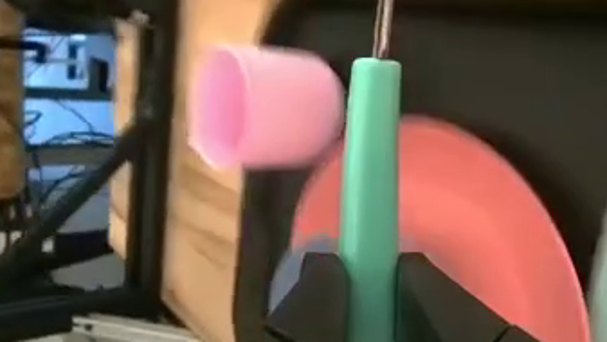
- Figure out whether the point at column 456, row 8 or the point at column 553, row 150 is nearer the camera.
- The point at column 553, row 150
